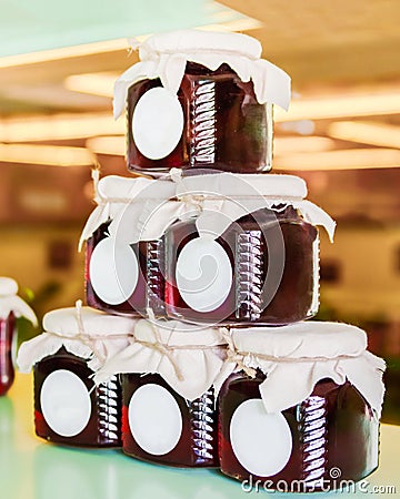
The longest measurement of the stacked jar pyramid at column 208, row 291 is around 26 cm.
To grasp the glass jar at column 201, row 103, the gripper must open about 8 cm.
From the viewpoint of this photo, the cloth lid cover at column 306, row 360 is 74 cm away.
